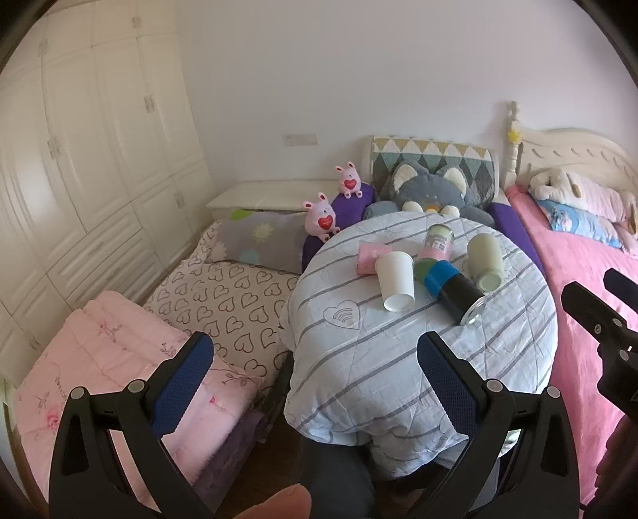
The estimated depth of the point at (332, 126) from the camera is 1.35 metres.
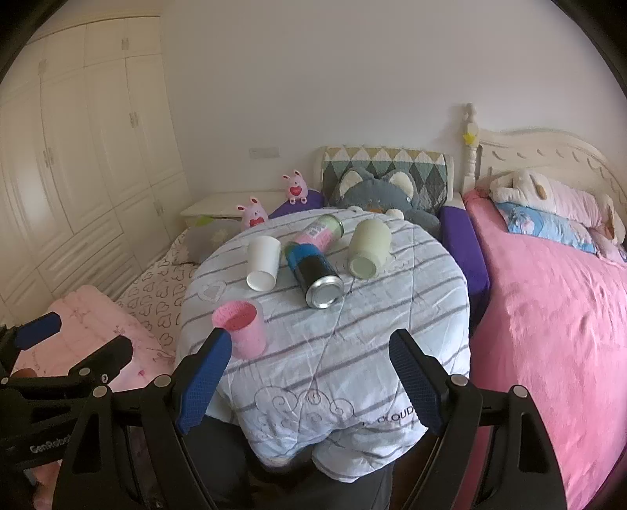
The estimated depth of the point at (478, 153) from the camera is 0.96 metres.
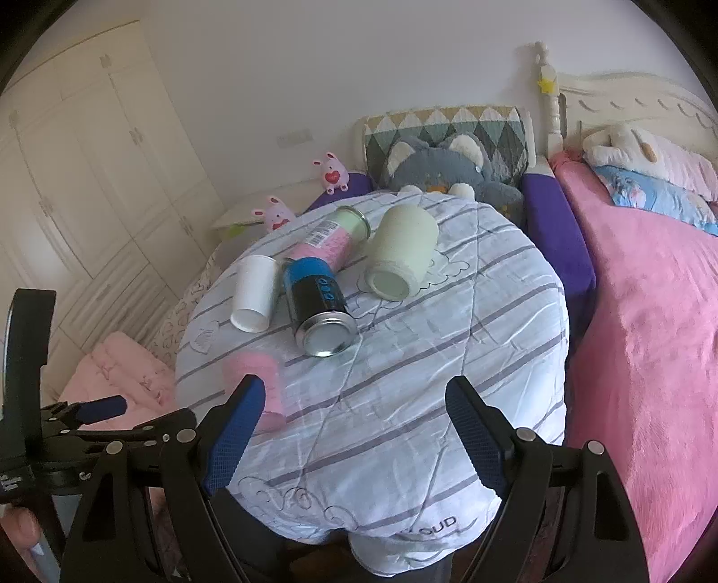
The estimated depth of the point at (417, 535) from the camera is 0.18 metres.
